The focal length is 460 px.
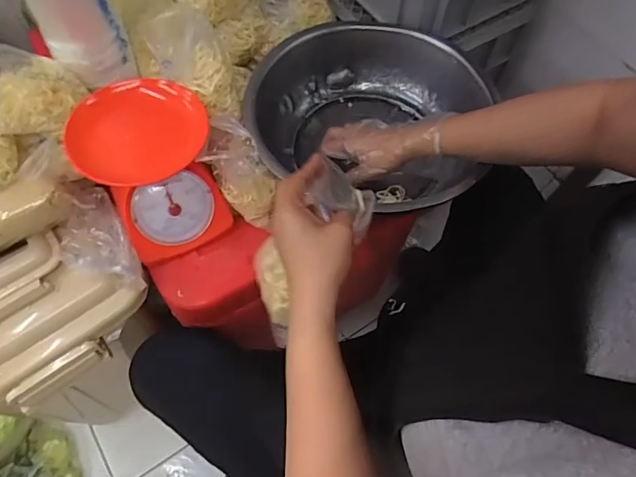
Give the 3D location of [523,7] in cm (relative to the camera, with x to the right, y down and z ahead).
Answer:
(36.5, -40.9, 82.3)

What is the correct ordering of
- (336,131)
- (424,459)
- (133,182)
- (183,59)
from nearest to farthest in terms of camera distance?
1. (424,459)
2. (133,182)
3. (183,59)
4. (336,131)

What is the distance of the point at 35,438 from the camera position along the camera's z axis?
3.420 feet

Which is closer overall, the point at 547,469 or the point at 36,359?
the point at 547,469

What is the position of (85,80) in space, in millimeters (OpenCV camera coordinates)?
(-313, -213, 626)

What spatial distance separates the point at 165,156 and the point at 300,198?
215mm

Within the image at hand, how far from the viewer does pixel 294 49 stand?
0.724m

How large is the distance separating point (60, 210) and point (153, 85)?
0.194 meters

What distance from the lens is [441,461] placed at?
0.921 feet

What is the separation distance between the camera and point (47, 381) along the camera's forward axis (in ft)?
1.901

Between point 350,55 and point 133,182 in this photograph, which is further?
point 350,55

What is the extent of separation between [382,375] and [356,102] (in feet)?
1.508

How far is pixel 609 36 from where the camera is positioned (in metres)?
0.919

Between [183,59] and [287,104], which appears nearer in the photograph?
[183,59]

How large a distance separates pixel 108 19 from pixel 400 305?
59.1 cm

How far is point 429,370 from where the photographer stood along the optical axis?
74.0cm

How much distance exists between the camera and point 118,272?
60.1 cm

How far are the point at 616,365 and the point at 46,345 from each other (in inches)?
24.07

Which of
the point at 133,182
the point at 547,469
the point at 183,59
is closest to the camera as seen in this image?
the point at 547,469

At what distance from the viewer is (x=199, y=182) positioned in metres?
0.627

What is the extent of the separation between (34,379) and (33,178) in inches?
9.77

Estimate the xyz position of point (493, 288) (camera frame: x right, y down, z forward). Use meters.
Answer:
(0.295, 0.084, 0.779)

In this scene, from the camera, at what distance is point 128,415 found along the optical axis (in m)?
1.062
